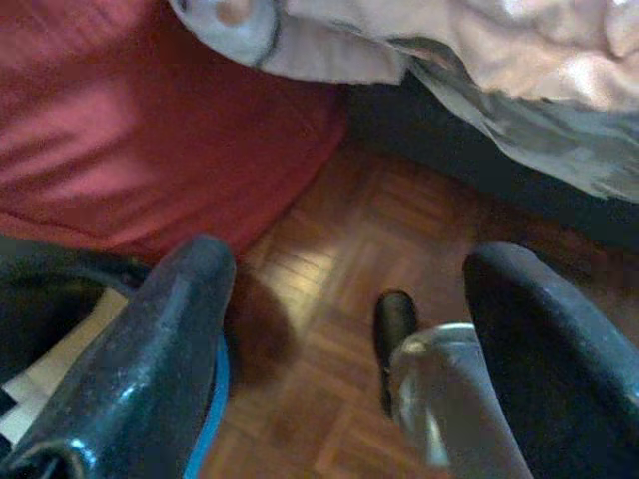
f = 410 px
Taking the spot at pixel <577, 380> as the reference, the spot at pixel <482, 342> is farther away by 0.032 meters.
